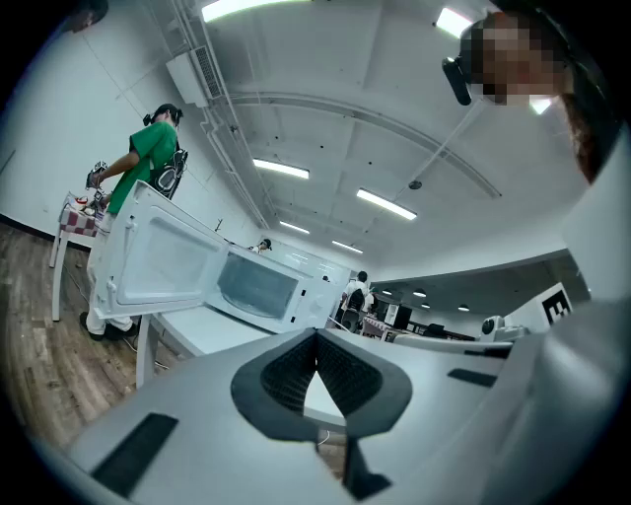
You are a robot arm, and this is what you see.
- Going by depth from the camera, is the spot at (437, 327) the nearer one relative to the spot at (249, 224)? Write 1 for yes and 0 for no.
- 1
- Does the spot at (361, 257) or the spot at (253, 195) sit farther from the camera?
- The spot at (361, 257) is further.
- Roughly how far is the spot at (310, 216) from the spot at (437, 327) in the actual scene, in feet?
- They're about 16.9 feet apart.
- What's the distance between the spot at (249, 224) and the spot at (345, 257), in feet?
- Estimated: 13.0 feet.
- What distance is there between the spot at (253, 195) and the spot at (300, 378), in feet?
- 17.0 feet or so.
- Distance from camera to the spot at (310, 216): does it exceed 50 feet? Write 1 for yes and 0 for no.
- 0
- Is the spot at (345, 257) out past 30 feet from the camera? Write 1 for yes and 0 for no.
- 0
